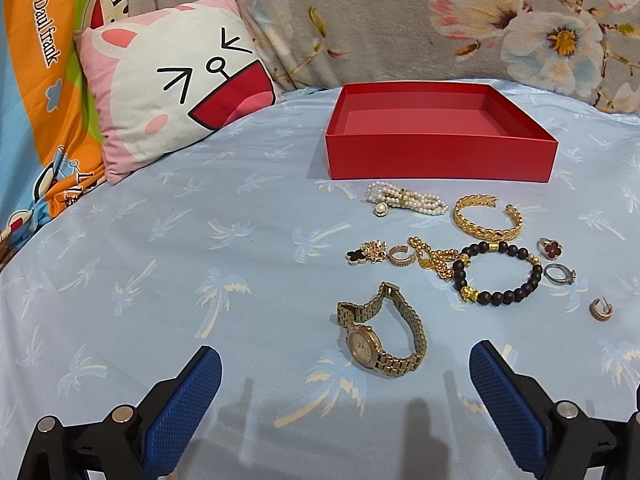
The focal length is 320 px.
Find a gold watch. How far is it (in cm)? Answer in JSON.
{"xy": [363, 343], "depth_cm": 15.0}
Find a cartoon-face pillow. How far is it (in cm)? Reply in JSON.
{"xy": [169, 76], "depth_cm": 40.3}
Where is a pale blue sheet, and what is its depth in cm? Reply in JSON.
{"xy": [321, 472], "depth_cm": 11.5}
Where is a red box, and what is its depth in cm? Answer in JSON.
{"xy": [481, 144], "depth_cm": 27.1}
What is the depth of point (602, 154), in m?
0.328
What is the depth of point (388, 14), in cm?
46.1
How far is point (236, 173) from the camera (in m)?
0.353
